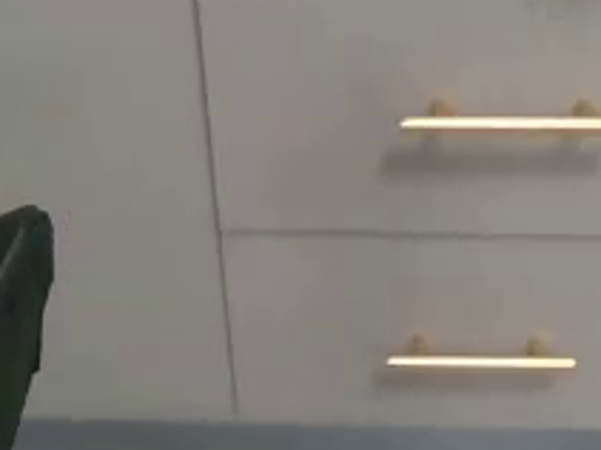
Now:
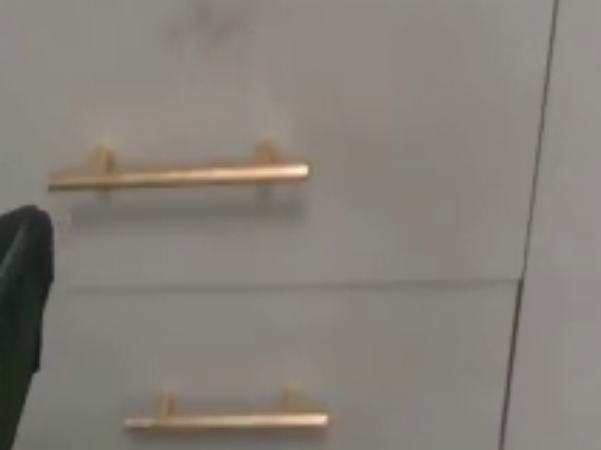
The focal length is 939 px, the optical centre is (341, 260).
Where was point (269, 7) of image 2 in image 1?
out of view
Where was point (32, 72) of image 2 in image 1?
[403, 29]
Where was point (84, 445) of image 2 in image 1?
[323, 394]
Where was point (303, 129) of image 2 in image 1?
out of view
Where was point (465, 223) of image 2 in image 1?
out of view
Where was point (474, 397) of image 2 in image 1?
out of view
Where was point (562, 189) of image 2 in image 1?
out of view
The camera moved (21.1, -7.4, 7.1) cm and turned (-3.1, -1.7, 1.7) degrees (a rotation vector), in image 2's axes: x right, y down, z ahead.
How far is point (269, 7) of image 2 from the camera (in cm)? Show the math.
Match in image 1: out of view, so can't triangulate
Estimated depth ≈ 46.1 cm
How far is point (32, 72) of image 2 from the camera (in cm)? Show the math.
Match in image 1: (403, 29)
Lens distortion: small
Corrected for the turn = (403, 29) rotated by (3.1, 1.7, -1.7) degrees = (424, -28)
Disparity in x = 424 - 32 = 392 px
Pixels from centre = 424 - 341 = 83 px
Depth = (focal length × move right - pixels from centre × move ahead) / disparity = (939 × 21.1 - 83 × 7.1) / 392 = (19812.9 - 589.3) / 392 = 19223.6 / 392 = 49.0 cm
